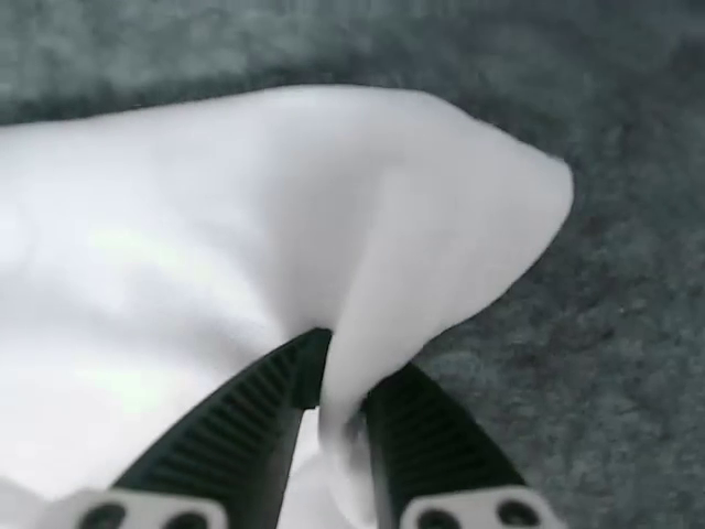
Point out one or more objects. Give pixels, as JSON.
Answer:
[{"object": "white shirt", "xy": [221, 209]}]

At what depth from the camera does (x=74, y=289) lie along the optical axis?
0.137 meters

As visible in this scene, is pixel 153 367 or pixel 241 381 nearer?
pixel 241 381

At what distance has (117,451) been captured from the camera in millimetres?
152

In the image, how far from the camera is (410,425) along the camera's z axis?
0.097 meters

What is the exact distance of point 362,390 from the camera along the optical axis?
0.394 feet

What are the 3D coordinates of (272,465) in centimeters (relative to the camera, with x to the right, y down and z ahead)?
(-1.7, 3.7, 9.2)

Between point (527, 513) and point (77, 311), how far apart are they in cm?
12.4

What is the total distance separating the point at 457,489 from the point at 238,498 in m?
0.036

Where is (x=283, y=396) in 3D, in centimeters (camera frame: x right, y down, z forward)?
(-1.7, 2.8, 10.6)

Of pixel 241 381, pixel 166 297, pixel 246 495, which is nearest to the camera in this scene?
pixel 246 495

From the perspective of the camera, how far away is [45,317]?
13.9 centimetres

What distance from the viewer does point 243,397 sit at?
0.336 feet

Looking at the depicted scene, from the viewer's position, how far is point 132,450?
152 mm

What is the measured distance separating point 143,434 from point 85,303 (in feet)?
0.144

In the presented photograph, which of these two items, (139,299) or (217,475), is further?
(139,299)

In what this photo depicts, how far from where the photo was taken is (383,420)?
99mm

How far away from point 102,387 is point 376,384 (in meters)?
0.085
